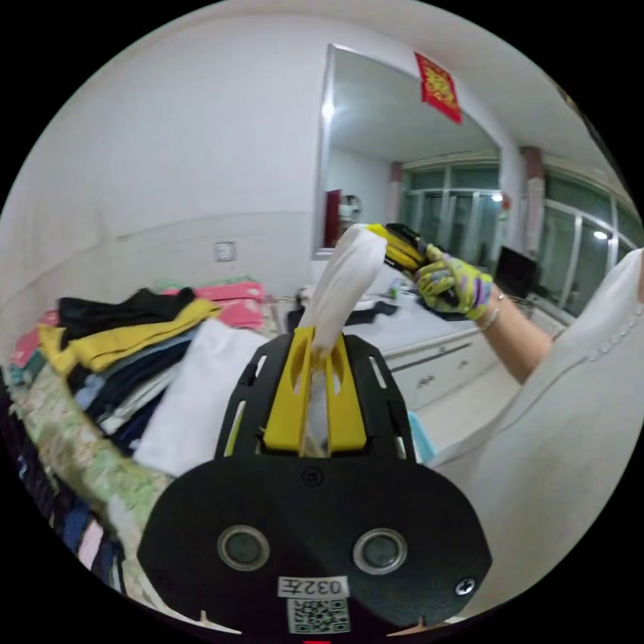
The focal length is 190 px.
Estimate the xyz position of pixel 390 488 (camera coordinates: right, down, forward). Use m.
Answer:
(0.020, 0.048, 0.041)

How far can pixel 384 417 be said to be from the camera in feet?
0.223

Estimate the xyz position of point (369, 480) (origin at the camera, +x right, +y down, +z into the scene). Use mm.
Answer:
(14, 46, 44)

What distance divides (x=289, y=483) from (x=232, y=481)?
1.8 centimetres

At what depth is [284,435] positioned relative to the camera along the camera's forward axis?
0.062 m

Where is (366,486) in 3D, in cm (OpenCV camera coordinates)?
(1.3, 4.7, 4.2)

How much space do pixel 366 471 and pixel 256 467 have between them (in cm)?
3.3

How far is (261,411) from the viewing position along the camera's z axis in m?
0.069

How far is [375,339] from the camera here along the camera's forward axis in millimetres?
781

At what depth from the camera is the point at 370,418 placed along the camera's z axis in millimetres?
68

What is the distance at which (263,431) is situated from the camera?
0.206ft

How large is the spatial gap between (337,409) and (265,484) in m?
0.040

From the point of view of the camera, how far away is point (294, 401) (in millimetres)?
75

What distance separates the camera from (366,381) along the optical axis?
83mm

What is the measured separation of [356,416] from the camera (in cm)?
7.0
